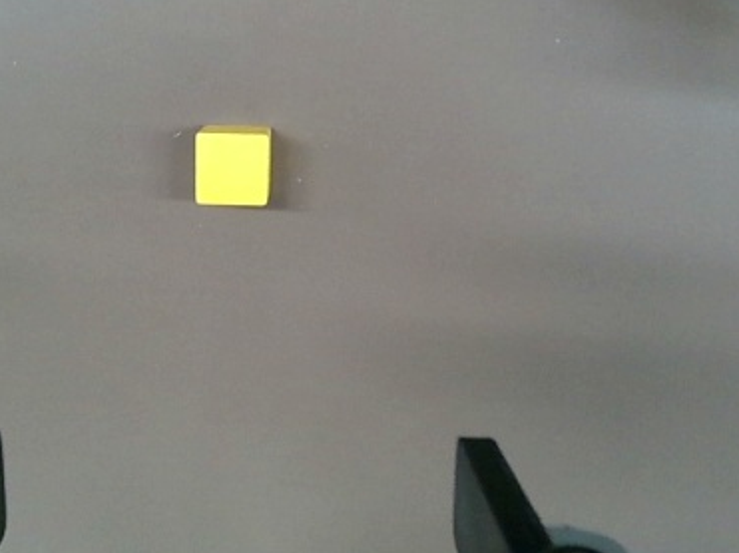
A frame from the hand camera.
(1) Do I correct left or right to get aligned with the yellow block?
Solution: Left
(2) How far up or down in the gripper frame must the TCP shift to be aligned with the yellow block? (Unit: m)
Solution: 0.033 m up
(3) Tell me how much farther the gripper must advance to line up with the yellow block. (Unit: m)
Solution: 0.367 m
